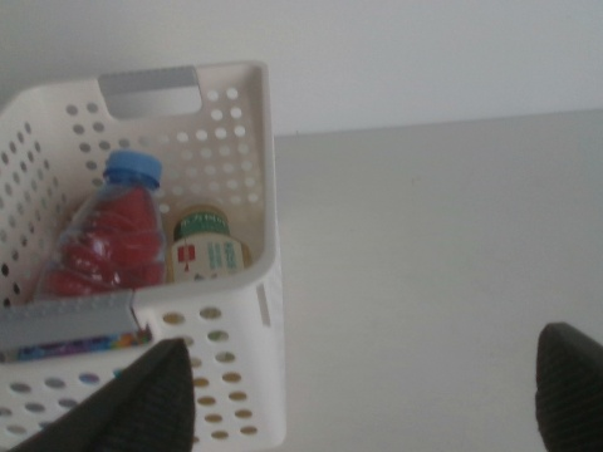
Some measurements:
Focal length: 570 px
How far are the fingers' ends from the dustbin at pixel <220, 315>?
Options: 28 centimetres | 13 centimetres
13 centimetres
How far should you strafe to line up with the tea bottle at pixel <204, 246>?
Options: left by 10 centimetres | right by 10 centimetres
left by 10 centimetres
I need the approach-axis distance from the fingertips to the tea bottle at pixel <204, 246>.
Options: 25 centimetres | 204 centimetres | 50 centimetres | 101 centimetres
25 centimetres
